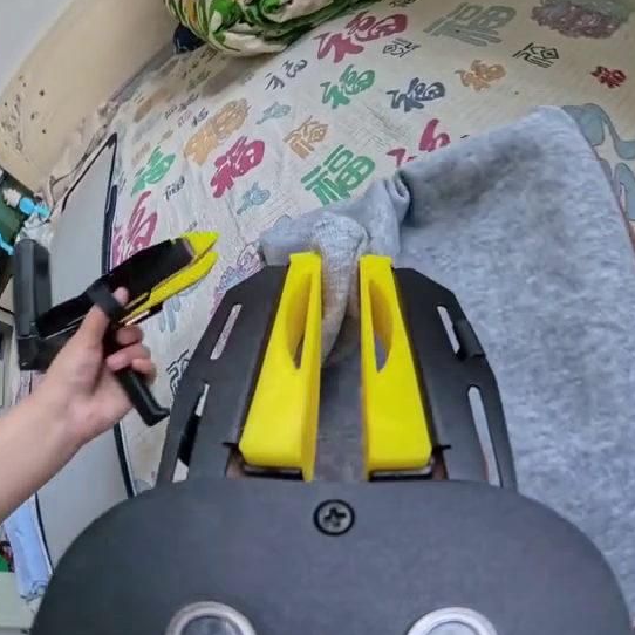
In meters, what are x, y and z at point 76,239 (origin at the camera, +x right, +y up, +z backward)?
(-0.844, 0.237, -0.964)

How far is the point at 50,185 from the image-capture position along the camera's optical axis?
4.631ft

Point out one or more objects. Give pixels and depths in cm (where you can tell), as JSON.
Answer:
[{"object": "hoodie", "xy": [526, 279]}, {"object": "grey mat", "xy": [79, 244], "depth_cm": 93.2}]

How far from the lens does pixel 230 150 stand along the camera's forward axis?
65.2 centimetres

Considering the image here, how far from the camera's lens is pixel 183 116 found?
87.7 centimetres

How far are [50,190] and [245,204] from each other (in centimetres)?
166.9

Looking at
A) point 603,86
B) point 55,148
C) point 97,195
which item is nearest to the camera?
point 603,86

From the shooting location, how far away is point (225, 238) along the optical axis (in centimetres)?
55.0

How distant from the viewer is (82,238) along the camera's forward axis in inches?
36.69

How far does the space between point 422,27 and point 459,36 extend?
0.114 m

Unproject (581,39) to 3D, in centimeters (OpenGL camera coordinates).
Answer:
(44.8, 45.2, -30.8)

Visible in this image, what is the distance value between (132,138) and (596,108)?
140.1 centimetres

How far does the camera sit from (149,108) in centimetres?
111.6

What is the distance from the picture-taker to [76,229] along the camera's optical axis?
1.016 m

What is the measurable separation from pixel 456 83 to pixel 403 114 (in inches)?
4.27

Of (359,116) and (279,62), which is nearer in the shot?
(359,116)

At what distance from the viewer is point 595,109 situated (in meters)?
0.285

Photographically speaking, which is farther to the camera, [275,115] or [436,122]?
[275,115]
